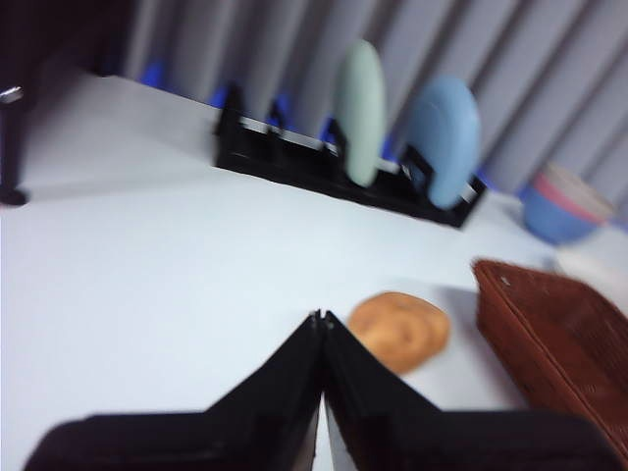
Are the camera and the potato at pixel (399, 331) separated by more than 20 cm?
yes

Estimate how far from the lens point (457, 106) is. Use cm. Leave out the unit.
60.0

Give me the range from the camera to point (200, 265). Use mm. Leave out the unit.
401

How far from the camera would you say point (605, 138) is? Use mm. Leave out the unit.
986

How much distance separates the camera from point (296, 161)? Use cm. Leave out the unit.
63.4

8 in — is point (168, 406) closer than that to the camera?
no

